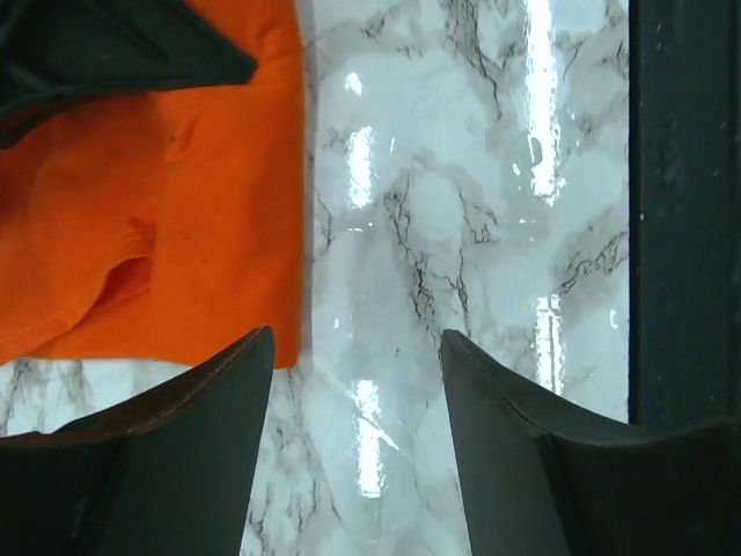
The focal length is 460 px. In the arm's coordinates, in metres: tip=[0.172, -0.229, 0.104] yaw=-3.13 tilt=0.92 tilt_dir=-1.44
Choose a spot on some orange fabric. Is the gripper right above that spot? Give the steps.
Orange fabric: pixel (153, 207)
Spot straight below the gripper: (387, 326)
Gap right in the image: about -0.120 m
Gap up in the image: about 0.061 m
Image right, in the arm's axes = (cos(yaw), sin(yaw)) = (cos(-3.13), sin(-3.13)) = (-1.000, -0.012)
Image up, in the arm's axes = (-sin(yaw), cos(yaw)) = (0.012, -1.000)
Move = gap right * image right + gap up * image up = -0.120 * (-1.000, -0.012) + 0.061 * (0.012, -1.000) = (0.121, -0.060) m
Goal = tip + move = (0.172, -0.229) + (0.121, -0.060) = (0.293, -0.289) m
Distance to move = sqrt(0.121^2 + (-0.060)^2) = 0.135 m
Lined up (within 0.02 m)? 0.135 >= 0.02, so no
